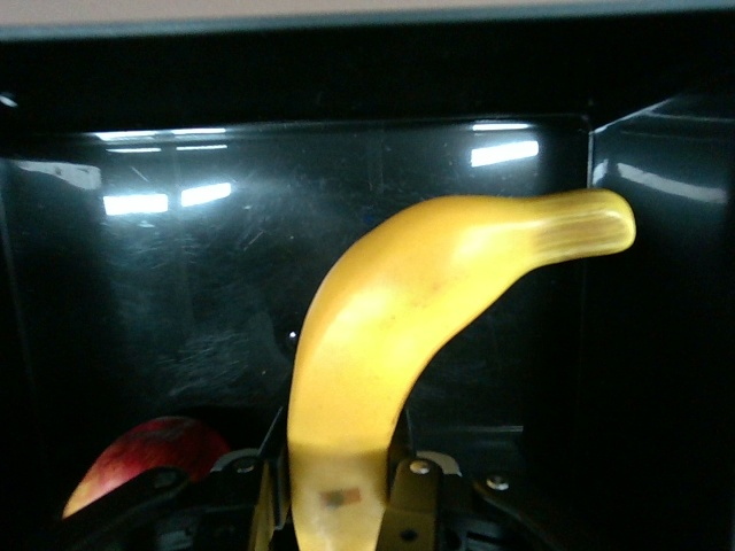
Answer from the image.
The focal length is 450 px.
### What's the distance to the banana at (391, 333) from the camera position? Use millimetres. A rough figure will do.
121 mm or so.

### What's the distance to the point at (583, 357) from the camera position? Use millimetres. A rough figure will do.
231 mm or so.

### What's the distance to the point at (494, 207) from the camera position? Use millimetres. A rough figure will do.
119 mm or so.

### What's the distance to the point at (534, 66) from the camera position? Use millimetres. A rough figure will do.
148 mm or so.

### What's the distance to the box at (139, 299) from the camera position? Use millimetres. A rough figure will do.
235 mm or so.

